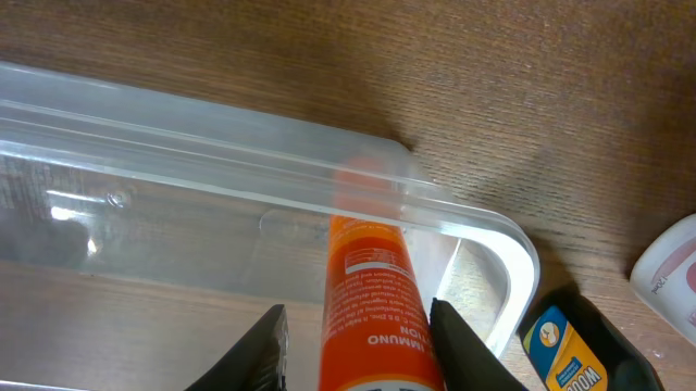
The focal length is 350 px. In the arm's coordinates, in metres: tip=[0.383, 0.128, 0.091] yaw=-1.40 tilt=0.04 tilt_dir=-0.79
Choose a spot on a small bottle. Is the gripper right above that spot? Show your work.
Small bottle: at (583, 357)
Going straight down, the gripper lands at: (339, 186)
Error right in the picture ≈ 0.125 m
Error up in the picture ≈ -0.078 m
Picture right, in the arm's axes = (cos(yaw), sin(yaw)) = (cos(-1.40), sin(-1.40)) = (0.170, -0.985)
Picture up, in the arm's axes = (-sin(yaw), cos(yaw)) = (0.985, 0.170)
Move = error right · picture right + error up · picture up = 0.125 · (0.170, -0.985) + (-0.078) · (0.985, 0.170) = (-0.056, -0.136) m
Goal = tip + move = (0.383, 0.128) + (-0.056, -0.136) = (0.327, -0.008) m
Distance to move = √((-0.056)² + (-0.136)²) = 0.147 m
Lined up (within 0.02 m)? 0.147 ≥ 0.02, so no
